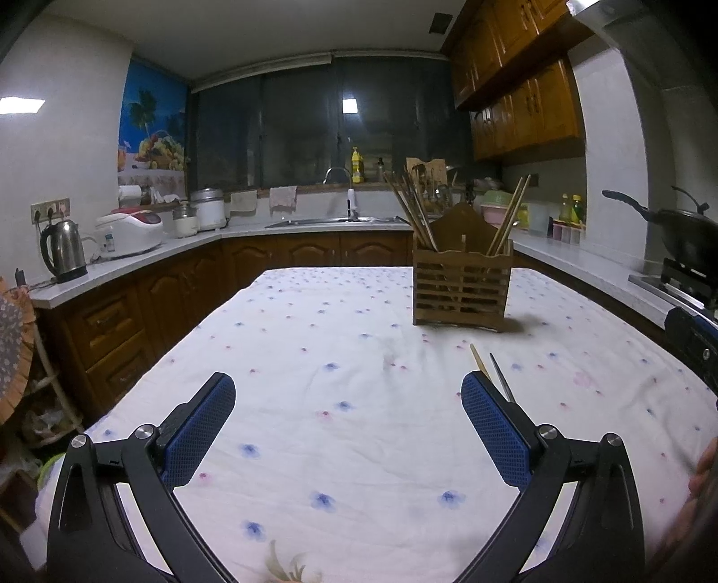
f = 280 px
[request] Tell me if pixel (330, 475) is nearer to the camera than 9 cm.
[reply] No
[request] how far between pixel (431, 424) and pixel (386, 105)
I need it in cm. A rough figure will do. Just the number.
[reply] 226
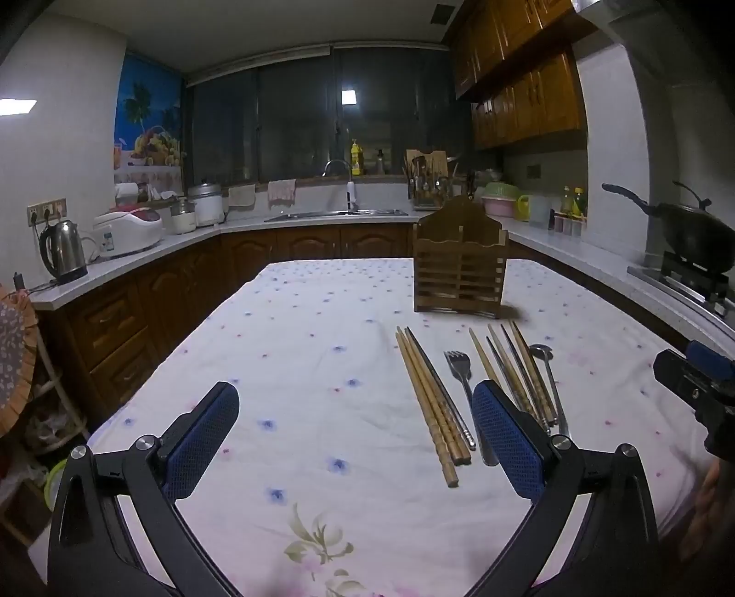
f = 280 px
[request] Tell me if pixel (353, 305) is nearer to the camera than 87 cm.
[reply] Yes
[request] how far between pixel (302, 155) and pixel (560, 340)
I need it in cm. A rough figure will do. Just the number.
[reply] 212
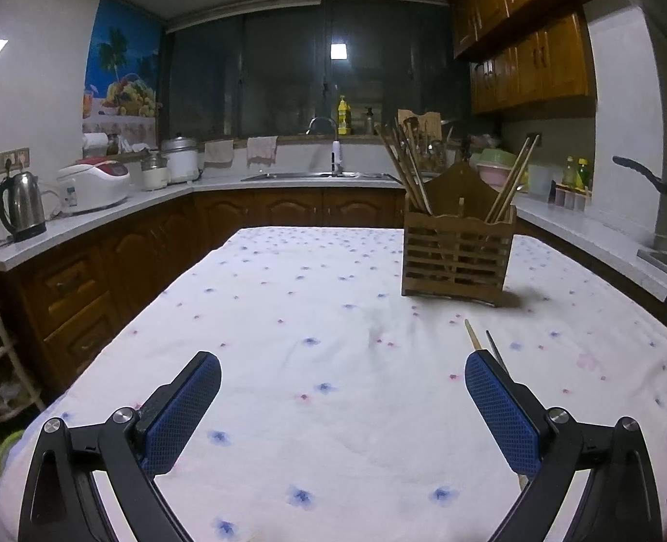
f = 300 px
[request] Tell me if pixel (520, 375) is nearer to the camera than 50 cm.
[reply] Yes
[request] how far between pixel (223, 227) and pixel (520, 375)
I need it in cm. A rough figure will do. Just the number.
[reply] 151
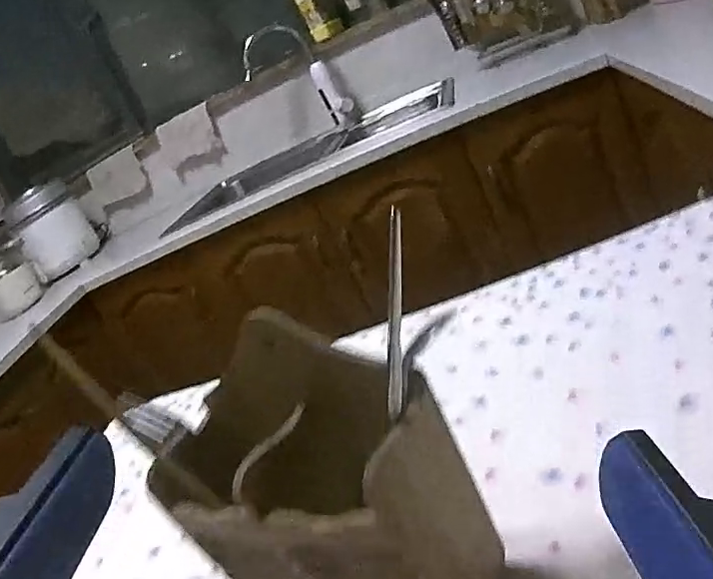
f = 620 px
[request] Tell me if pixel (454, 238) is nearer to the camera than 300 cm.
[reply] Yes
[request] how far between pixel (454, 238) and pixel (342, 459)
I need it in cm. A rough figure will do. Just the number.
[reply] 108
